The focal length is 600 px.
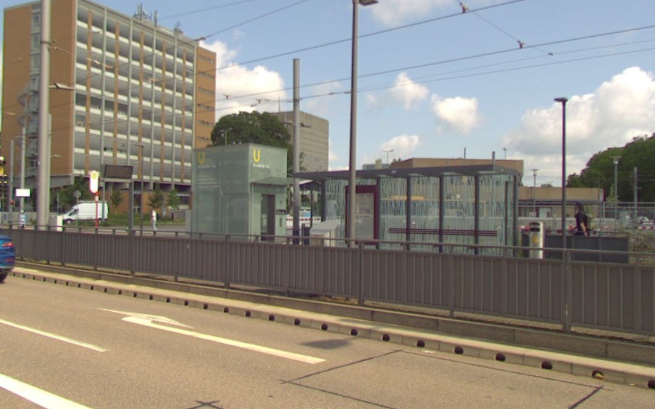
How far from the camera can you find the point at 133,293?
11231 mm

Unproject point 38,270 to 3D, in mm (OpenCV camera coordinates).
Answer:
(-5288, 1172, 10685)

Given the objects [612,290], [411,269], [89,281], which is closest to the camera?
[612,290]

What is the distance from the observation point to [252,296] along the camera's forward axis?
10.0 meters

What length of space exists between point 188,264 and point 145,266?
1.30 metres

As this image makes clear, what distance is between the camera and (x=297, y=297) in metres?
9.77

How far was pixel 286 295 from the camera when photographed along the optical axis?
9.98 meters

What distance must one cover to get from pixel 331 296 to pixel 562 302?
327 centimetres

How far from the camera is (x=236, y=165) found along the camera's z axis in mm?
25961

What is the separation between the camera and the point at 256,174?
82.9 ft

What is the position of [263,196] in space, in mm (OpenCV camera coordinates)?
(-2714, -357, 25145)

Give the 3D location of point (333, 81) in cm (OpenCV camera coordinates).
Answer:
(21, -445, 2246)

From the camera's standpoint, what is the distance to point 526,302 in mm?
7408

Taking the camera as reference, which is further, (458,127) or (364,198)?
(364,198)

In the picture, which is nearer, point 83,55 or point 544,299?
point 544,299

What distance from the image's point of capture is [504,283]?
25.0 ft

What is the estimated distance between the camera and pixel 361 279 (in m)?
8.91

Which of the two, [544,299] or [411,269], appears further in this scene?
[411,269]

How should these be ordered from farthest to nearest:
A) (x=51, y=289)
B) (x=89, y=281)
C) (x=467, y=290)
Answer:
(x=89, y=281) → (x=51, y=289) → (x=467, y=290)

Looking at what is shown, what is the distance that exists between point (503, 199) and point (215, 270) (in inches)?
432

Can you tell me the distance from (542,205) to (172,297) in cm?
1166

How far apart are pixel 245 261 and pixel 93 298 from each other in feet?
10.7

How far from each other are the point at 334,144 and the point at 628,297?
16.3 meters
